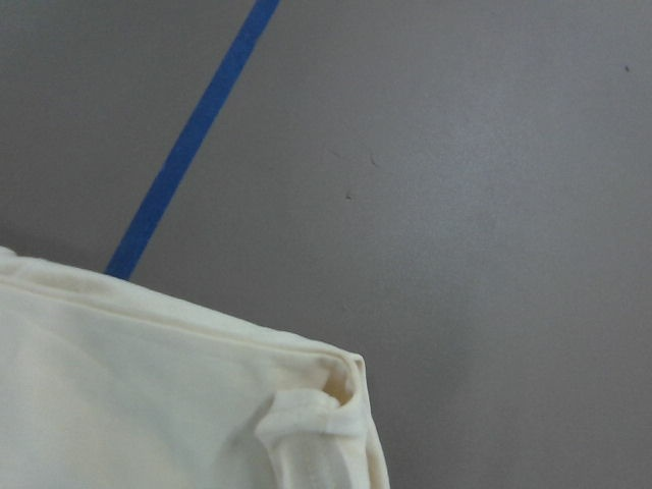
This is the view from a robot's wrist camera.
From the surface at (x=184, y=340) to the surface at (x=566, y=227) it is 18 cm.
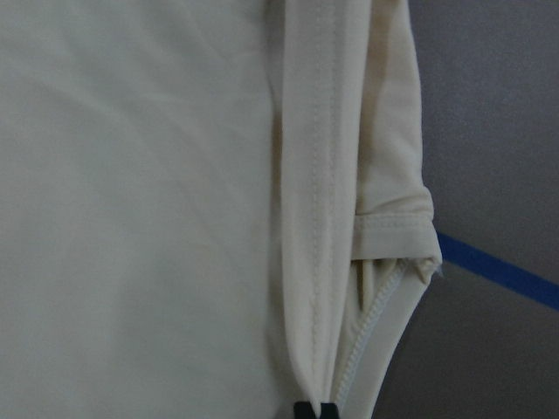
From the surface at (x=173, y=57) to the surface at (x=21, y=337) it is 13 cm.
